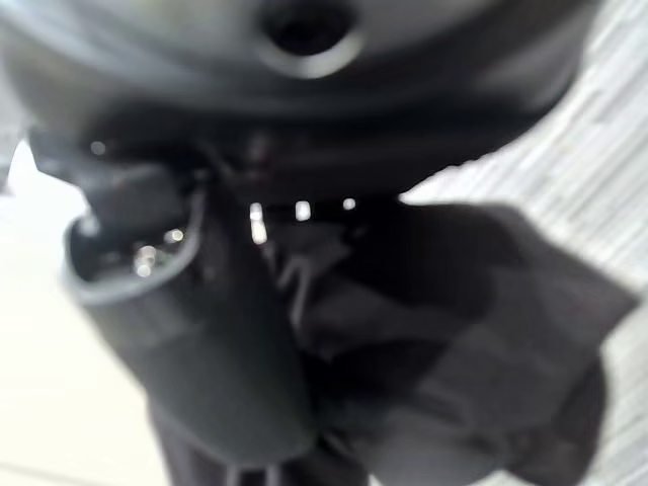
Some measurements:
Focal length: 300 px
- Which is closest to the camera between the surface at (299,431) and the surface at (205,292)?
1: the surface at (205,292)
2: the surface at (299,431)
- 1
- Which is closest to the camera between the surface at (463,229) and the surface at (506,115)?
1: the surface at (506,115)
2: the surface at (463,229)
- 1
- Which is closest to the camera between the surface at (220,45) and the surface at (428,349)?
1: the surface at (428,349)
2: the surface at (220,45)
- 2
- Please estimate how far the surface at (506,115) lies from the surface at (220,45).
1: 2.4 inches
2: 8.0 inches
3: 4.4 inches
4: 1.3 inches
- 1
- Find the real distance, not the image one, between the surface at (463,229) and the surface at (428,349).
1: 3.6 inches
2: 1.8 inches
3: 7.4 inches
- 2
